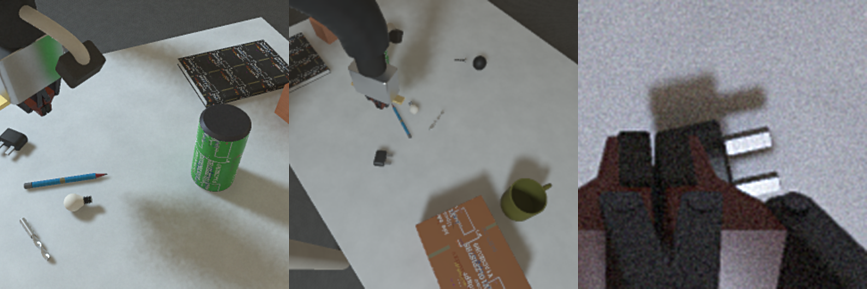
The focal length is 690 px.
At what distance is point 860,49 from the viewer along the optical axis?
0.257m

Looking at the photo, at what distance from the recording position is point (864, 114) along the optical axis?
0.274 meters

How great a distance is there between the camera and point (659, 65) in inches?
9.84

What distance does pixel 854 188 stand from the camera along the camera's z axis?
0.296 metres

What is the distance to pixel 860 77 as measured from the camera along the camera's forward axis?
264 millimetres

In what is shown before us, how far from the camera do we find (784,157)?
0.925 feet
